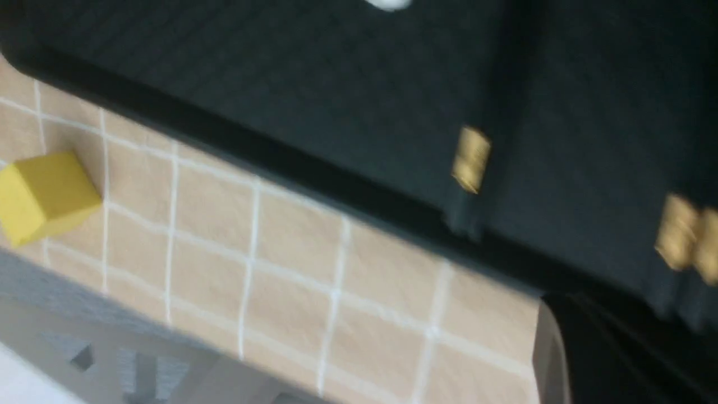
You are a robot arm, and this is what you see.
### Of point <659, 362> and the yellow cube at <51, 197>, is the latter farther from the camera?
yes

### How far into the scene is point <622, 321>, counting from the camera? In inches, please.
4.0 in.

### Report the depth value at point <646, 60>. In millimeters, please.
Estimated at 161 mm.

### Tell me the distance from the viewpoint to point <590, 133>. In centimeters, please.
Its depth is about 17.1 cm.

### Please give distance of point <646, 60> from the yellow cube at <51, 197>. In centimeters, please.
~27.3 cm

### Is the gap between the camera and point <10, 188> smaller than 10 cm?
no

